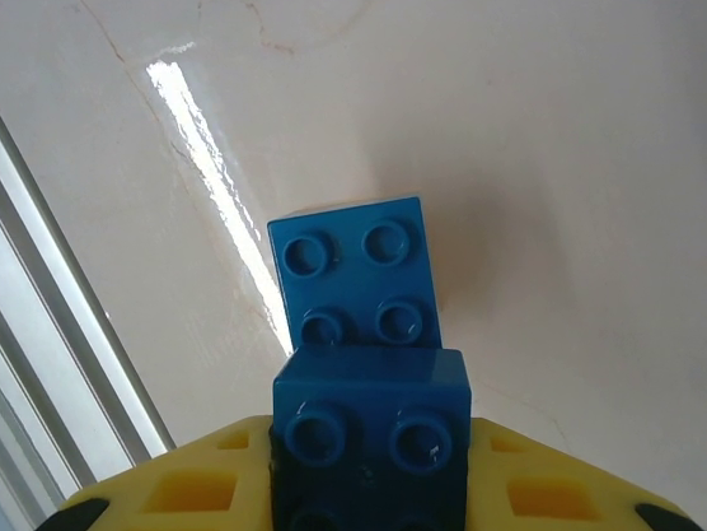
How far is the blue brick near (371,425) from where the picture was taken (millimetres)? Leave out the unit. 76
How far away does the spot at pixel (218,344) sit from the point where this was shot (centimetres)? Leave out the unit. 19.4
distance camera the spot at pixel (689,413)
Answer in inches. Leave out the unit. 6.8
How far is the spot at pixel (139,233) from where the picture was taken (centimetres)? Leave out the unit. 19.0
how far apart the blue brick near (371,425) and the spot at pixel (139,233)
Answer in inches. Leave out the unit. 5.7
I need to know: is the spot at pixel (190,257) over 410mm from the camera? no
